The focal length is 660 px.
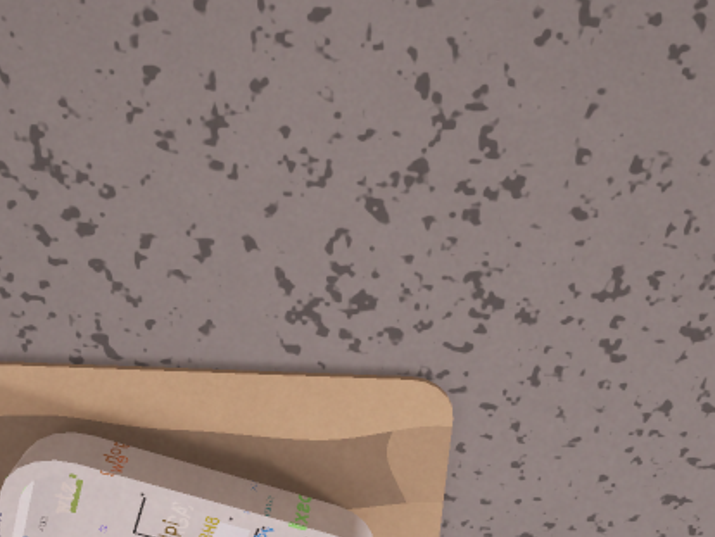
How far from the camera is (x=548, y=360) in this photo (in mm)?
188

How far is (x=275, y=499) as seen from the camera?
0.205 metres

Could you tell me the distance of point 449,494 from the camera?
0.693 ft

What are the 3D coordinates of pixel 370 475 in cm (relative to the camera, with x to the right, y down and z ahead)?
(0.4, 6.6, 20.7)

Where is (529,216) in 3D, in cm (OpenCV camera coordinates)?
(4.5, -1.3, 17.1)

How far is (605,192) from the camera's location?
16.7 centimetres

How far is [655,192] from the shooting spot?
16.7 cm

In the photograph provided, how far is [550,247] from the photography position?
174 millimetres

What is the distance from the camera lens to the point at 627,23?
15.1cm

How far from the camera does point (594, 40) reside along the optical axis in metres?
0.152

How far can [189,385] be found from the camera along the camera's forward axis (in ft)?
0.638

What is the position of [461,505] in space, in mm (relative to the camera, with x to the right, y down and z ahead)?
(35, 79, 213)
